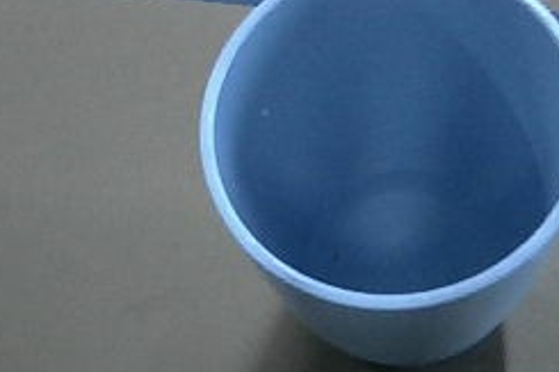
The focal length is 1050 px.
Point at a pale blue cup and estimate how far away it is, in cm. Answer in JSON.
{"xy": [400, 112], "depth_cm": 27.8}
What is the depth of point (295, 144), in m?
0.269
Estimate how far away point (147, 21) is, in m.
0.346
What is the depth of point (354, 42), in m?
0.247
